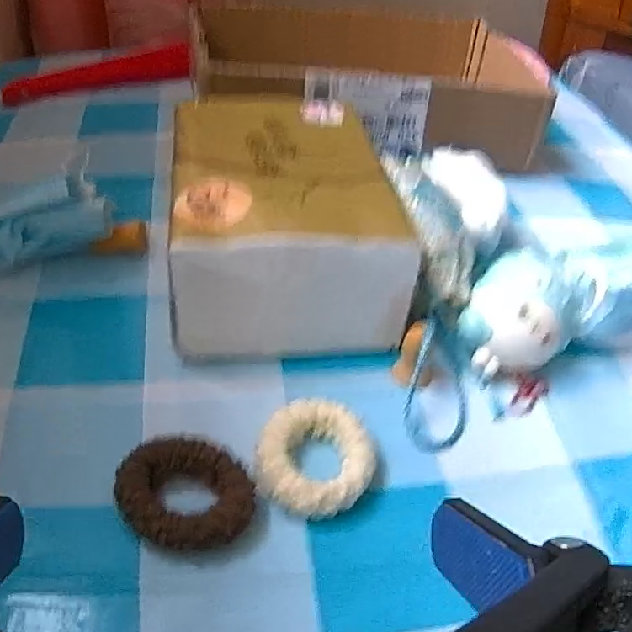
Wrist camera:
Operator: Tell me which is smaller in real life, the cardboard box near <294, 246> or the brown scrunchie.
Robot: The brown scrunchie
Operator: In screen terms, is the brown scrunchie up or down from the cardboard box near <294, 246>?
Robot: Down
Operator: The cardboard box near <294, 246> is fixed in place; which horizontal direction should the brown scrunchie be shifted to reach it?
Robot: Right
